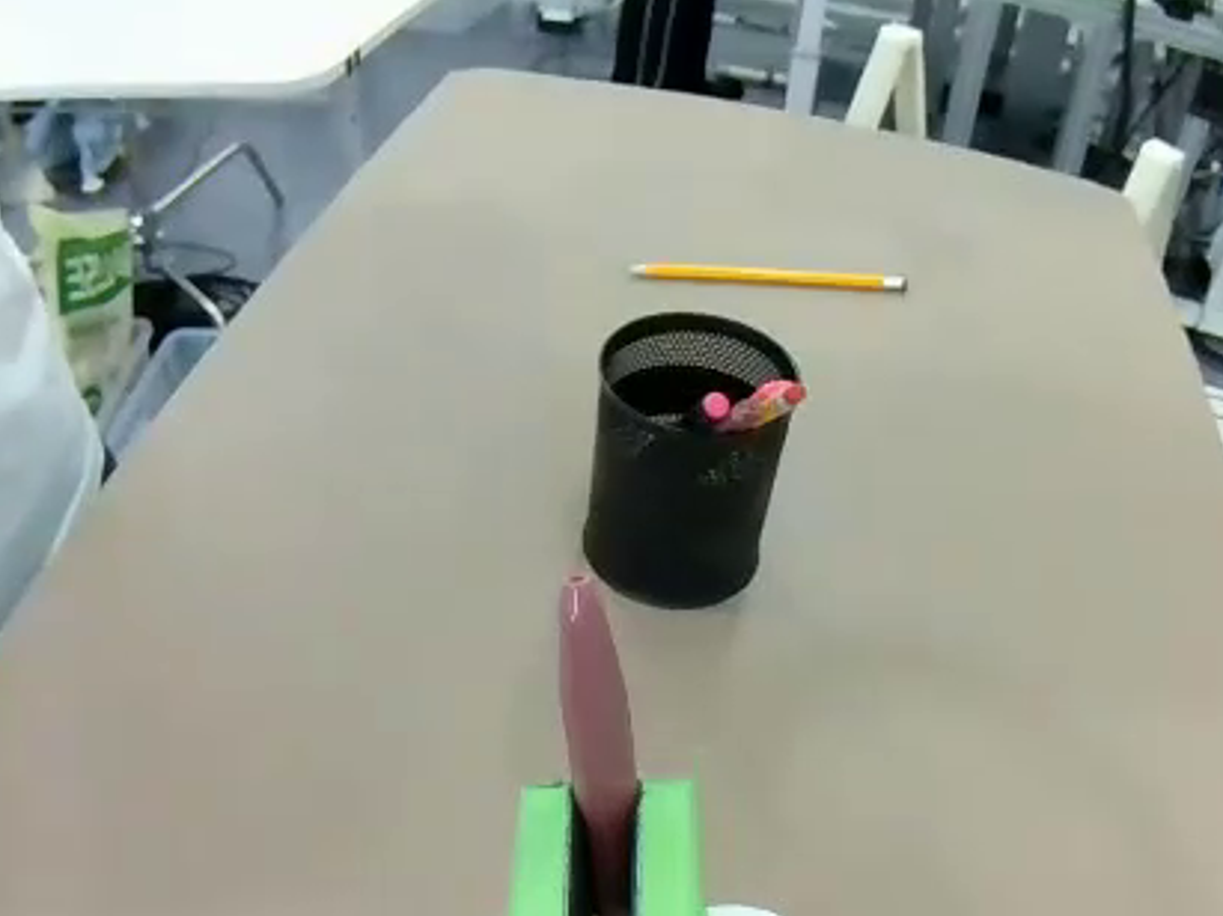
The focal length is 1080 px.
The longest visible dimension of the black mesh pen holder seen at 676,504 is 0.125 meters.
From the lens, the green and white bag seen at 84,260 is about 1.671 meters away.
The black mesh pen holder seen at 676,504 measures 0.073 meters across.
